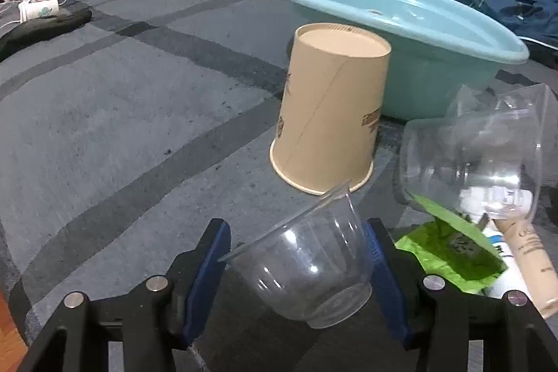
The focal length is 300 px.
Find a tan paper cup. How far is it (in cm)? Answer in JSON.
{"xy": [335, 83], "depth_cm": 14.3}
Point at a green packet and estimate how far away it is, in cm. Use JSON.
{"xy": [450, 247], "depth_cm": 12.4}
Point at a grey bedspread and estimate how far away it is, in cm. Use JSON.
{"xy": [130, 129], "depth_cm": 20.8}
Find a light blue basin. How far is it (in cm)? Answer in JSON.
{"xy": [447, 46], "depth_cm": 16.1}
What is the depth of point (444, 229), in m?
0.132
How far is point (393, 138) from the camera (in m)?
0.231
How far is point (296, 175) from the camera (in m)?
0.182
